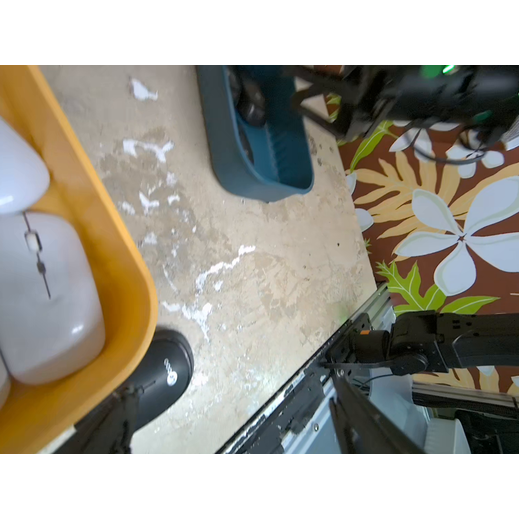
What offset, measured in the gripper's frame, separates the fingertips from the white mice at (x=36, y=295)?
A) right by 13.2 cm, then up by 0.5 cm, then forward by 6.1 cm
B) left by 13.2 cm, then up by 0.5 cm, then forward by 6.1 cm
B
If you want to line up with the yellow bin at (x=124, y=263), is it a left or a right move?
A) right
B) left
B
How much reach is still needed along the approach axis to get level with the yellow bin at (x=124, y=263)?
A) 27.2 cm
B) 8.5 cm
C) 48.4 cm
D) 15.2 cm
B
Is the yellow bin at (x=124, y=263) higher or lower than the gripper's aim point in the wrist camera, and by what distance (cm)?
Up by 1.5 cm
